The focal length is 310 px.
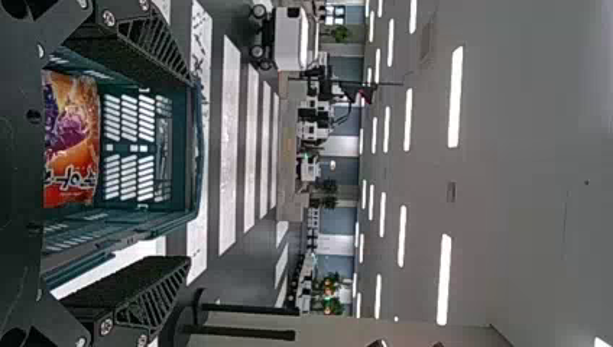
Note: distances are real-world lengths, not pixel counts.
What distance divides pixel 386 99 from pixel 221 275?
23.623 feet

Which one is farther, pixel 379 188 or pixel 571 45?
pixel 379 188

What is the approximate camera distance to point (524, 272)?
2.491m

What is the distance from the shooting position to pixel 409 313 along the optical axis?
5.599 m

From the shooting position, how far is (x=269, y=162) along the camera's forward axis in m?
5.742

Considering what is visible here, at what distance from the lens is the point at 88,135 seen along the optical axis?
0.381m

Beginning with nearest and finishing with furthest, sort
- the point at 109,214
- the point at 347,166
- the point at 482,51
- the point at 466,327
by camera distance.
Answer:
the point at 109,214
the point at 466,327
the point at 482,51
the point at 347,166

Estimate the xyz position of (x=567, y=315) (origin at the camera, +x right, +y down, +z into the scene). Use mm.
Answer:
(1708, 944, 2037)

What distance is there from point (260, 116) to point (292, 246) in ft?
20.912

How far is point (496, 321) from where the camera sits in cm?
284.4

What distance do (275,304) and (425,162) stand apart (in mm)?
4596

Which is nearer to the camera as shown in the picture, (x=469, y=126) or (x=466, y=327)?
(x=466, y=327)

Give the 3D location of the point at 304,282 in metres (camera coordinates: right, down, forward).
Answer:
(-0.074, 3.516, 9.945)

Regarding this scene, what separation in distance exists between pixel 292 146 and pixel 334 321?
16.867ft

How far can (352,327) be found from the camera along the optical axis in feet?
9.363

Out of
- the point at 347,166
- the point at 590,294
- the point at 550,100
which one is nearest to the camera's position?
the point at 590,294

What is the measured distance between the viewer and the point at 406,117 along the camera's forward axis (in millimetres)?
6379

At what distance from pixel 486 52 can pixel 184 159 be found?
374.8 centimetres

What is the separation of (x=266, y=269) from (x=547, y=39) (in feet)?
17.077

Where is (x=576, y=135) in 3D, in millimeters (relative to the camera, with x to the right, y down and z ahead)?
(1758, -241, 2027)

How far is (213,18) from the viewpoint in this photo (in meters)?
2.797

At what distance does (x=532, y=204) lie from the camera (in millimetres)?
2423

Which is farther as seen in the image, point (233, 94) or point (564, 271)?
point (233, 94)
